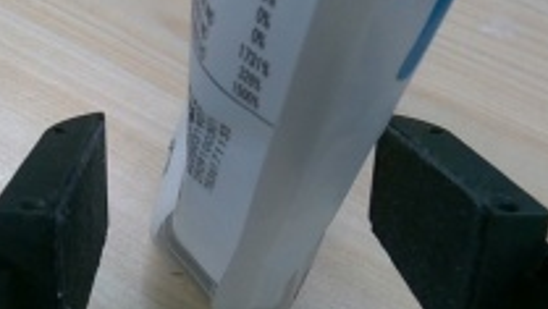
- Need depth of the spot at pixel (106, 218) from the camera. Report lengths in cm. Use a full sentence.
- The spot at pixel (106, 218) has a depth from the camera of 9.9 cm.
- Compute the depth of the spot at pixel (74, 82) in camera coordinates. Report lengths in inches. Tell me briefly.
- The spot at pixel (74, 82) sits 7.2 in from the camera.
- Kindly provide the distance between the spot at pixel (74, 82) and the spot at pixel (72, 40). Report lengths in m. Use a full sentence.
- The distance separating the spot at pixel (74, 82) and the spot at pixel (72, 40) is roughly 0.021 m.
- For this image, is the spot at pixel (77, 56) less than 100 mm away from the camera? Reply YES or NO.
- NO.
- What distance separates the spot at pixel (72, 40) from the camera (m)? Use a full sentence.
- The spot at pixel (72, 40) is at a depth of 0.195 m.
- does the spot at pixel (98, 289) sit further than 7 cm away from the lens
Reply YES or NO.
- YES.
